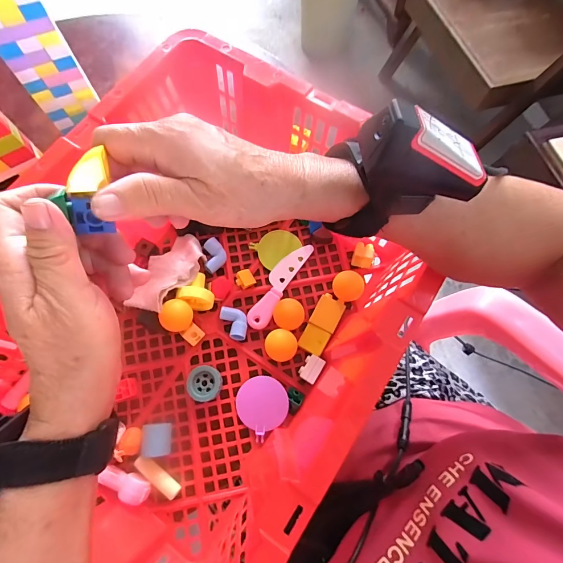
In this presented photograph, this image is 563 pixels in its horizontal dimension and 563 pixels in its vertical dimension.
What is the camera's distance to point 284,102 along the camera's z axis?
342mm

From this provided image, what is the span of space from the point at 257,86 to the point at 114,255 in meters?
0.23

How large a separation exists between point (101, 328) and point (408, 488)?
255 millimetres

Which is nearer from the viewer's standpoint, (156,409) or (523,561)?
(523,561)

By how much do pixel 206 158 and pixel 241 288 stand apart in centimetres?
26.0

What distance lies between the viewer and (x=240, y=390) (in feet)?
1.26

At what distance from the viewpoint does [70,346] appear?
0.17 m

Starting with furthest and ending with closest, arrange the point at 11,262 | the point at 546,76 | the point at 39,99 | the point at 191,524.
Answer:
the point at 546,76, the point at 39,99, the point at 191,524, the point at 11,262

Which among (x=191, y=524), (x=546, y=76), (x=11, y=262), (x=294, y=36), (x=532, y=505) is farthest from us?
(x=294, y=36)

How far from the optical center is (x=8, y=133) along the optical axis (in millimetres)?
368

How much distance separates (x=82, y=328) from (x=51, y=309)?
1.6 cm

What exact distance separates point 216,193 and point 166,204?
26 mm

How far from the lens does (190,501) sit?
0.35 meters

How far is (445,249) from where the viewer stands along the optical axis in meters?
0.23

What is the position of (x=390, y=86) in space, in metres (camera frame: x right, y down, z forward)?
(0.386, -0.692, 1.214)

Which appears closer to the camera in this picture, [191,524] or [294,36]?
[191,524]

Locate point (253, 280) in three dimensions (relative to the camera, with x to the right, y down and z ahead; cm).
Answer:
(-3.7, -0.1, 43.2)

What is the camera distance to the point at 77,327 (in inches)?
6.65

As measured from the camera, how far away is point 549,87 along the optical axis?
821 mm

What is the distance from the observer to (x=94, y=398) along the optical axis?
0.18 metres

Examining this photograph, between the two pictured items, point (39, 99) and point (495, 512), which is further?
point (39, 99)

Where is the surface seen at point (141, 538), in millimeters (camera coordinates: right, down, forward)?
(-142, 261, 339)

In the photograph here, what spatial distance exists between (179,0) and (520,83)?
1.22m
